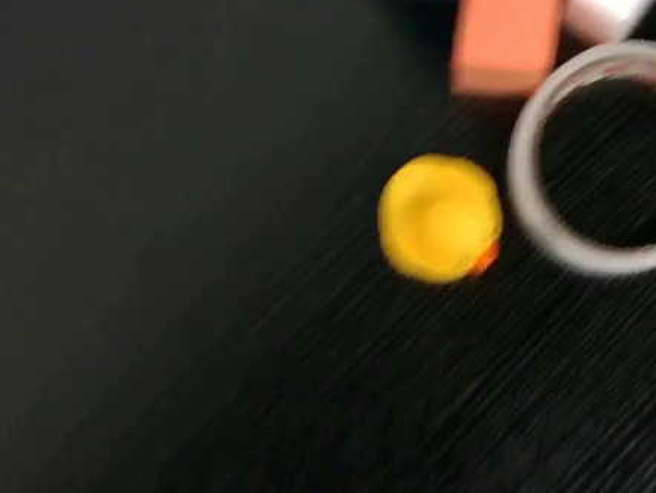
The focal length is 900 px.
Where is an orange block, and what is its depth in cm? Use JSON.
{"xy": [509, 20], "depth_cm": 37.7}
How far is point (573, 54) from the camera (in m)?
0.402
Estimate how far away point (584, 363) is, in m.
0.389
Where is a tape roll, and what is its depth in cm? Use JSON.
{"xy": [655, 64], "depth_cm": 39.2}
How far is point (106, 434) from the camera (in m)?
0.385
